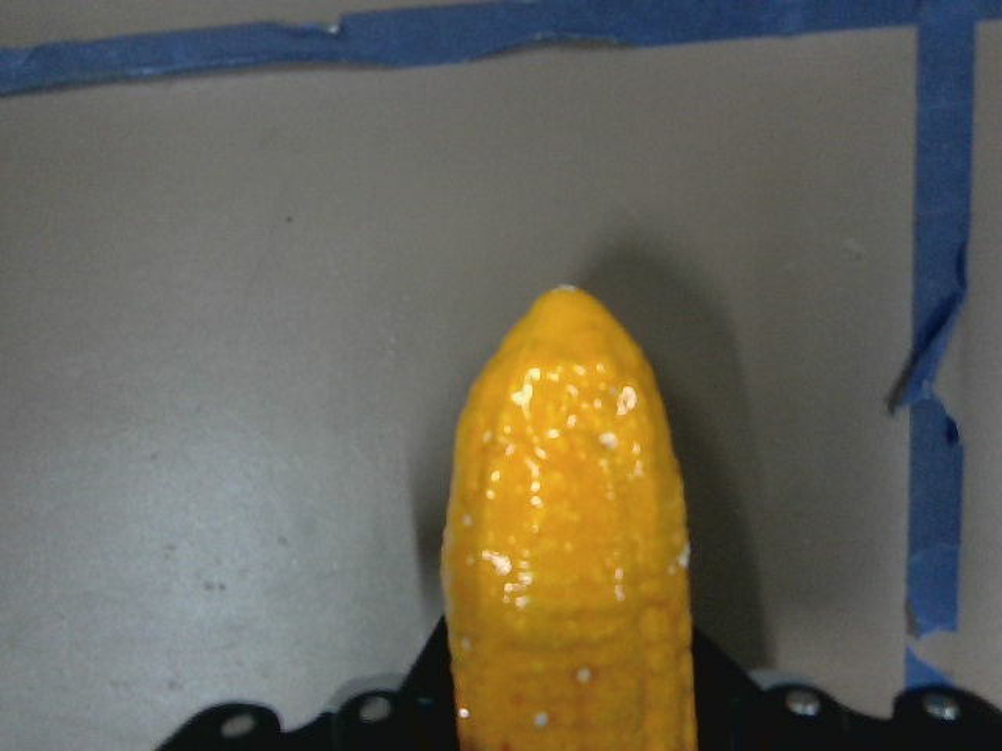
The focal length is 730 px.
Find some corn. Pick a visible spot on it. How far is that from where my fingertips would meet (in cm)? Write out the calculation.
Where the fingertips would meet: pixel (557, 637), depth: about 16.0 cm
Corn: pixel (565, 551), depth: about 10.7 cm
Forward = object depth - fingertip depth = 10.7 - 16.0 = -5.3 cm
Right of the fingertips: about -0.3 cm
Down from the fingertips: about -3.2 cm
Total distance = sqrt(forward^2 + right^2 + down^2) = sqrt((-5.3)^2 + (-0.3)^2 + (-3.2)^2) = 6.2 cm
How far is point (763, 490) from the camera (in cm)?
14.1
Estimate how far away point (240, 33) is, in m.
0.13
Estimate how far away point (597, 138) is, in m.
0.13
